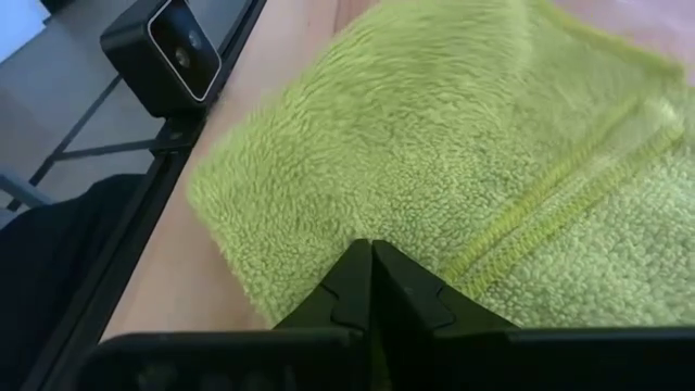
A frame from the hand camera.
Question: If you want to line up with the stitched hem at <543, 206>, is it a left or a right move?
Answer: Right.

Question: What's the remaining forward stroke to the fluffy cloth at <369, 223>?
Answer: Approx. 1.0 cm.

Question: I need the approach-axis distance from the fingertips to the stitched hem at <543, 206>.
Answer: Approx. 0.6 cm.

